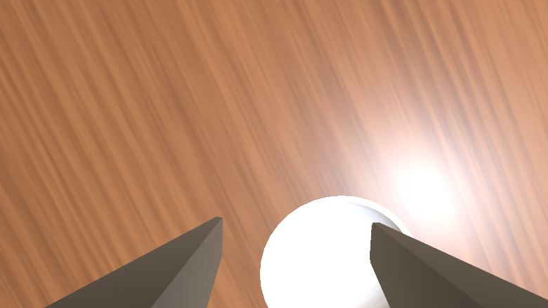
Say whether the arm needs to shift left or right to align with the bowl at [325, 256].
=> Right.
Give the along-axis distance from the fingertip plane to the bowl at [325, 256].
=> About 4.1 cm.
